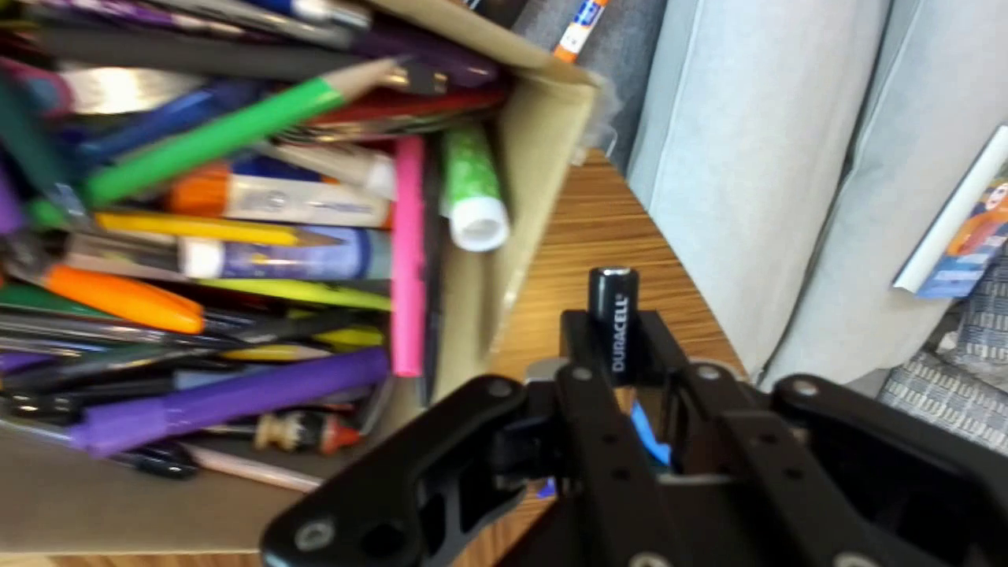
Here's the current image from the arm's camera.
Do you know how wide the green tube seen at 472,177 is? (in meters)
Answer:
My estimate is 0.021 meters.
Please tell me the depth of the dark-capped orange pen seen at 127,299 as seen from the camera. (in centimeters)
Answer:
About 20.2 centimeters from the camera.
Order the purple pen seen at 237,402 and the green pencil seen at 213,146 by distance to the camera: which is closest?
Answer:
The green pencil is closer to the camera.
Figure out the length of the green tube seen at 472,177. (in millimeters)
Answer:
close to 52 millimeters
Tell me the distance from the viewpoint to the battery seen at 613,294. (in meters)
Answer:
About 0.156 meters.
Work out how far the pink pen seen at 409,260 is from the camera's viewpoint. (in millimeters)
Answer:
Maybe 209 millimeters.
